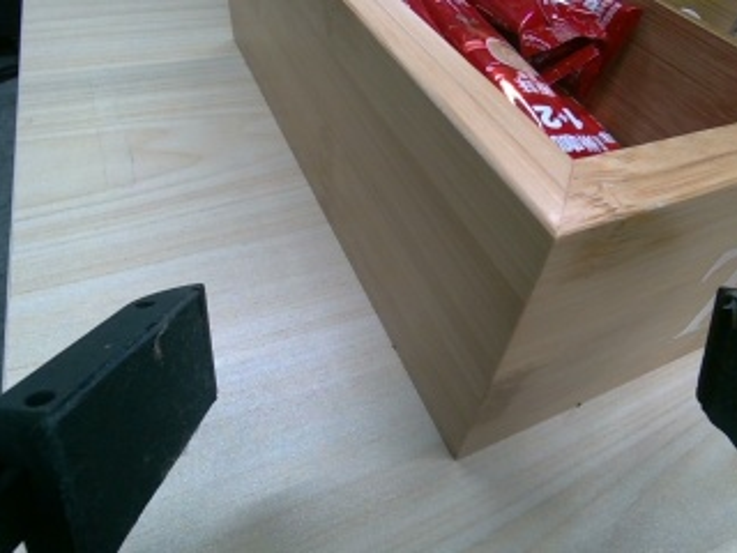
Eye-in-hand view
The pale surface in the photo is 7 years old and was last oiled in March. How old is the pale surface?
7 years
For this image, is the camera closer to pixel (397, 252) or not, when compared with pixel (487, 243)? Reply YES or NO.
NO
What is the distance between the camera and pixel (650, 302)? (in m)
0.093 metres
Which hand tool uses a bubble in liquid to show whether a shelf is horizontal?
A spirit level
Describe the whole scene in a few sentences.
An open wooden box stands on a pale wood-grain surface, with shiny red packets with white printing inside it. Two black gripper fingers reach in from the left and right edges of the picture.
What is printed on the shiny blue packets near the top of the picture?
The packets are red, not blue, and the white printing on them includes the digits 1 and 2.
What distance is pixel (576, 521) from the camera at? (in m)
0.107 metres
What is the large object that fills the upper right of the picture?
It is an open wooden box with shiny packets inside.
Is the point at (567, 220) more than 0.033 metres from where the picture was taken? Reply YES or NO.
YES
